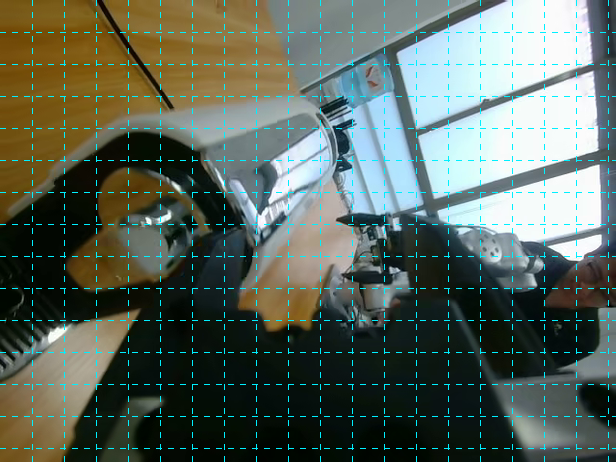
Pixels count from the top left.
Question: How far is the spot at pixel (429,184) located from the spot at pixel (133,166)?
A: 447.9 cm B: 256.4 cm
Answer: B: 256.4 cm

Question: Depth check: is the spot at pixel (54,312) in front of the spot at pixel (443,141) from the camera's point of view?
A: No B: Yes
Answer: B: Yes

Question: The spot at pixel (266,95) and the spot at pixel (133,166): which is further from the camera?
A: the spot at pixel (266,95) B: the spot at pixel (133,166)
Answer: A: the spot at pixel (266,95)

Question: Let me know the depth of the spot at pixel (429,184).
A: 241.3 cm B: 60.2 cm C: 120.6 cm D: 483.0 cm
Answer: A: 241.3 cm

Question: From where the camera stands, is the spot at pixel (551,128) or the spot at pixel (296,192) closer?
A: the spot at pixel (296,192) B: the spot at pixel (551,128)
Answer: A: the spot at pixel (296,192)

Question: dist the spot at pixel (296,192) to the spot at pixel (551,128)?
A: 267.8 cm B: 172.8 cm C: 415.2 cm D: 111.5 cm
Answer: A: 267.8 cm

